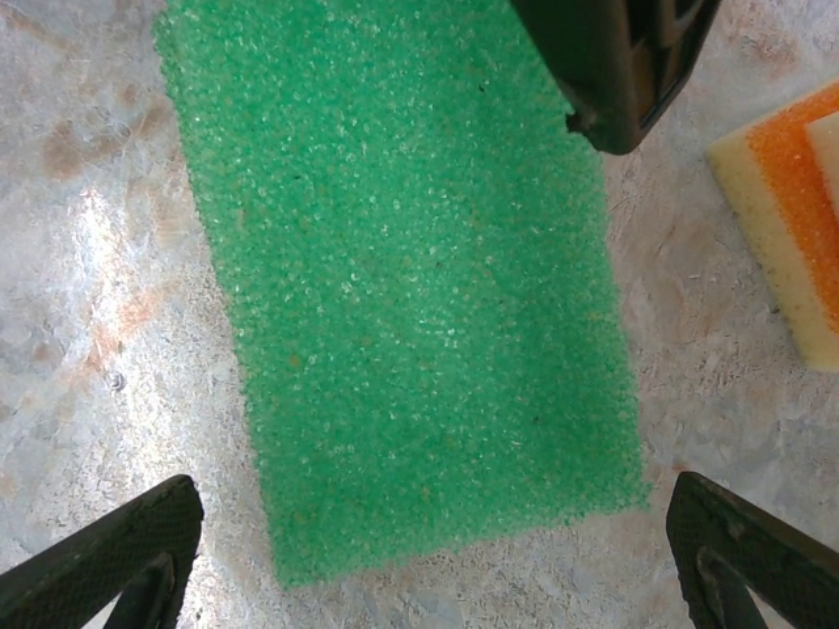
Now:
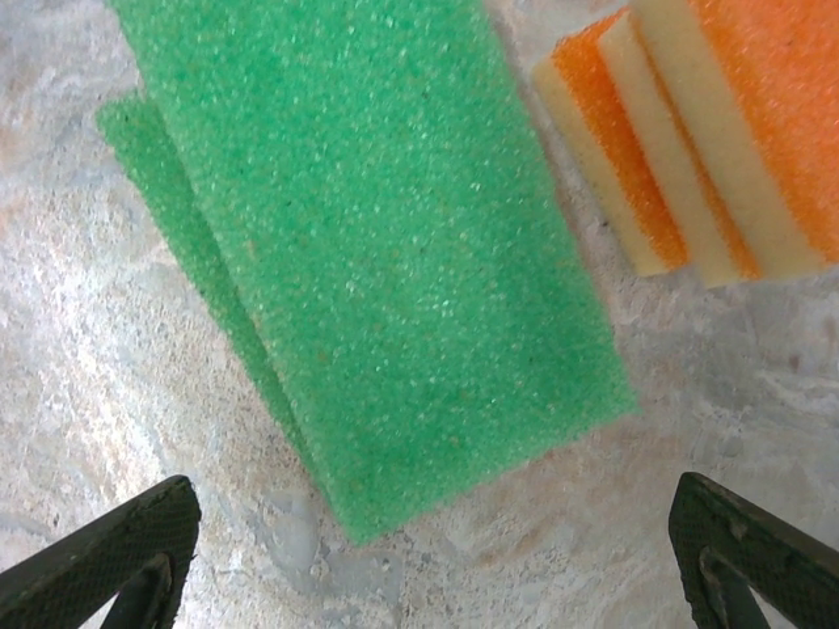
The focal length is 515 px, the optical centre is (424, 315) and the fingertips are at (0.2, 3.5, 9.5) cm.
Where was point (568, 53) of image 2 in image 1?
[767, 136]
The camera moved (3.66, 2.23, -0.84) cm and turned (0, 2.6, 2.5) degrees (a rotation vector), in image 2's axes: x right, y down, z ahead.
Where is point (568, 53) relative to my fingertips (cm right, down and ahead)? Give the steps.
Same point in image 1: (767, 136)
Lens distortion: small
Without the rotation = (767, 136) rotated by (0, -2.6, -2.5) degrees = (726, 127)
Parallax in x = 726 - 568 = 158 px
Pixels from centre = 726 - 424 = 302 px
Depth = (focal length · move right - pixels from centre · move ahead) / parallax = (515 · 3.66 - 302 · (-0.84)) / 158 = (1884.9 - (-253.68)) / 158 = 2138.58 / 158 = 13.5 cm
Right of the camera = (x - centre x) · depth / focal length = (568 - 424) · 13.5 / 515 = 3.8 cm
Down from the camera = (y - centre y) · depth / focal length = (53 - 315) · 13.5 / 515 = -6.9 cm
From the fingertips = (right, down, depth) - fingertips = (3.8, -6.9, 13.5) - (0.2, 3.5, 9.5) = (3.6, -10.4, 4.0) cm
Would closing now pinch that exact spot? no
